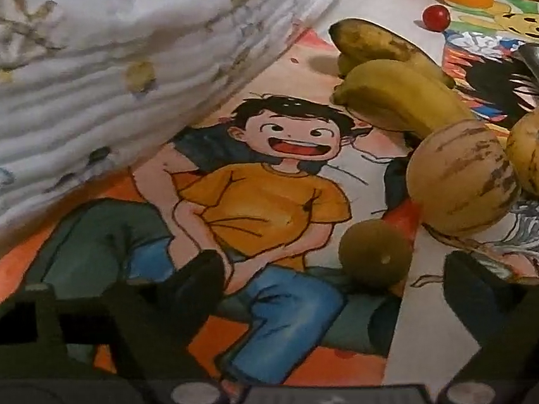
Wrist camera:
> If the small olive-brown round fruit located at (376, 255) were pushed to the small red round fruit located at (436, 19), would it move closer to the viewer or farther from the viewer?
Farther
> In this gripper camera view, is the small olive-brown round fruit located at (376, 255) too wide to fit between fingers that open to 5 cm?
No
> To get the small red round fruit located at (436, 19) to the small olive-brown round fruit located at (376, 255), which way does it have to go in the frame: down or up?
Down
